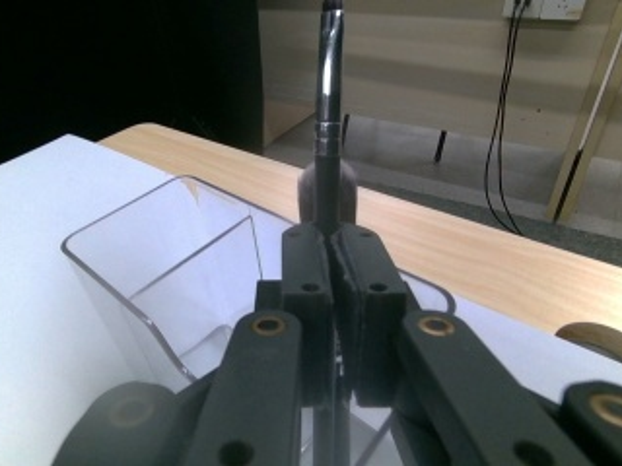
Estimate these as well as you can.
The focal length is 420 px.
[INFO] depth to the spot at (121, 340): 6.7in.
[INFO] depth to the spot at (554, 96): 44.9in.
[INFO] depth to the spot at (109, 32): 31.9in.
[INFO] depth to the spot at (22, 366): 9.0in.
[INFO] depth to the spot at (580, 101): 44.1in.
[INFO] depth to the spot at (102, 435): 2.0in.
